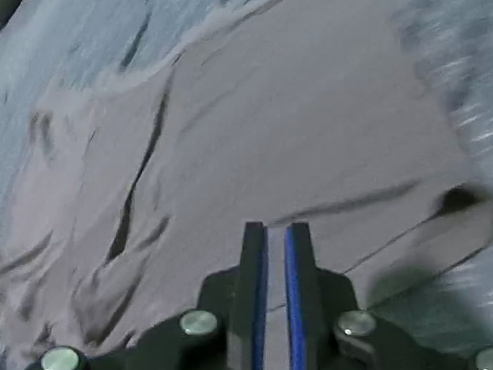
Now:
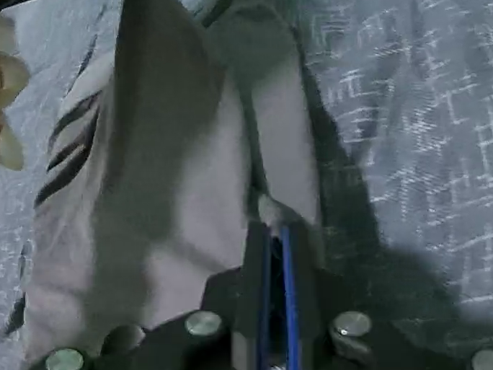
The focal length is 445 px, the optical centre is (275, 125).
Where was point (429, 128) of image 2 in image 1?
out of view
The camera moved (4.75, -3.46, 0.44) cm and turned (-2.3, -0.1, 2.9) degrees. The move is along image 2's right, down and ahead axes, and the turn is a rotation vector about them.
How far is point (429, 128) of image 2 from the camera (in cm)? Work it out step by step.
In image 1: out of view, so can't triangulate
Depth by eye ≈ 15.9 cm
